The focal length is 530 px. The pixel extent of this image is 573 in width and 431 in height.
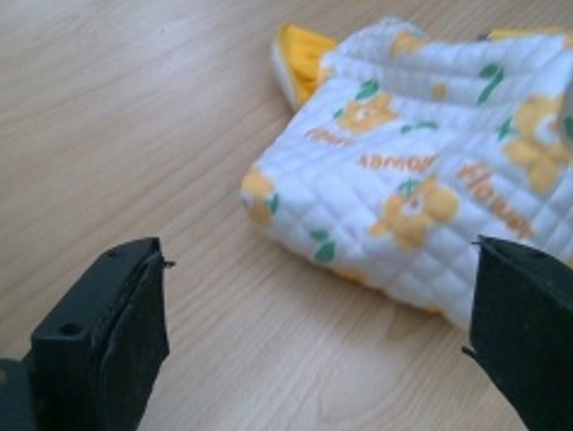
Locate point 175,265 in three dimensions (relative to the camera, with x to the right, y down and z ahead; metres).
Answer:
(-0.049, 0.022, 0.227)

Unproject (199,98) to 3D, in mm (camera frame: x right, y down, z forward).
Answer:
(-49, -65, 293)

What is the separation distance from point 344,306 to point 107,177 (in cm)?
13.2

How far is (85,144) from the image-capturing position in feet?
0.888

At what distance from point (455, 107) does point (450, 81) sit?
0.041ft

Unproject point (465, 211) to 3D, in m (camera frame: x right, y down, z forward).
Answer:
(0.062, -0.001, 0.184)

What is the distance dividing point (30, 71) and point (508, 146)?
10.38 inches

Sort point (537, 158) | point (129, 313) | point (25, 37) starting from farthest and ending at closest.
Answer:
point (25, 37), point (537, 158), point (129, 313)

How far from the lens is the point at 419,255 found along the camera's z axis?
19.1cm

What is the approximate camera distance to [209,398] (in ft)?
0.635

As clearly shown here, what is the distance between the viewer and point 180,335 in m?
0.208

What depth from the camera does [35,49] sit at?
12.50 inches

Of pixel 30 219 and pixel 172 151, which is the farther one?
pixel 172 151

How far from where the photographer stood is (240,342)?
0.681 ft

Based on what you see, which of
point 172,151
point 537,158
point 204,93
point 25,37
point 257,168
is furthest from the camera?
point 25,37

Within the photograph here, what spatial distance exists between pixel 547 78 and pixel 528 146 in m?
0.029

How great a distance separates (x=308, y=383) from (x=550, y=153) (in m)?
0.118

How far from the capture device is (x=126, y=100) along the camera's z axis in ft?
0.955

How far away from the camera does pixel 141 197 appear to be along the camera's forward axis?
250 mm

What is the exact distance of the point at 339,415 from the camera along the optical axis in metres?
0.191

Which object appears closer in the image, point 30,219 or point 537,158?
point 537,158

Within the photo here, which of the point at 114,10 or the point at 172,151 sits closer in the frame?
the point at 172,151
